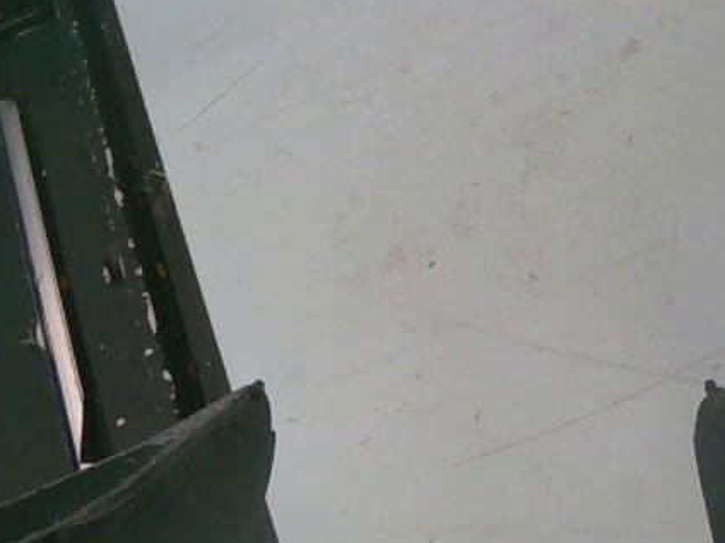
Relative to the spot at <722, 282>, how far back does the spot at <123, 193> sit in inches? 4.3
What distance is there between the spot at <330, 513> and the spot at <527, 233> in inches? 6.8
What is the distance between the camera and the spot at <153, 492> in inches? 3.9
Compared with the spot at <134, 5>, is the spot at <527, 233> farther from the camera? Write 1 for yes and 0 for no. 0
Give an estimate of the distance between the spot at <722, 282> and the spot at <153, 492>. Answer in inches. 12.5
Camera distance of the spot at <330, 513> in inches? 14.3
How far does the spot at <713, 116> lie from the point of view of this shot in inches? 14.5
